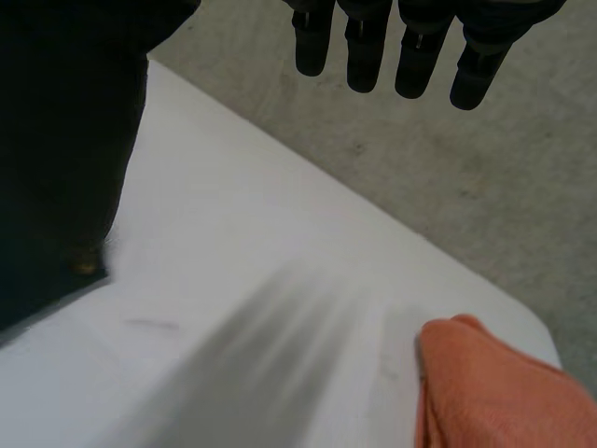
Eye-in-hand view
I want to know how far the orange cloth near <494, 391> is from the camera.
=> Approximately 29.5 centimeters
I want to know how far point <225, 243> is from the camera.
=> Approximately 38.7 centimeters
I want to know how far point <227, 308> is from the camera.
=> Approximately 31.6 centimeters
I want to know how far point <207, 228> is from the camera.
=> Approximately 39.4 centimeters
